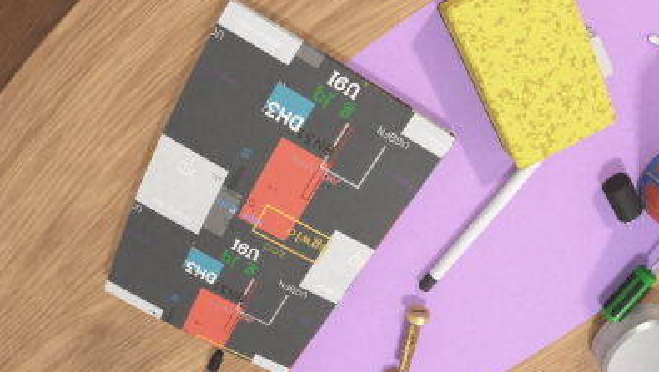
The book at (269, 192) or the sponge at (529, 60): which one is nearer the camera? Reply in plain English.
That would be the sponge.
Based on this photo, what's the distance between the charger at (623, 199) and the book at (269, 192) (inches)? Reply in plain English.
They're about 10.1 in apart.
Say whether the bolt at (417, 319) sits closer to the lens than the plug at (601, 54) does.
no
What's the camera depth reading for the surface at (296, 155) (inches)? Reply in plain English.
Roughly 12.8 in from the viewpoint.
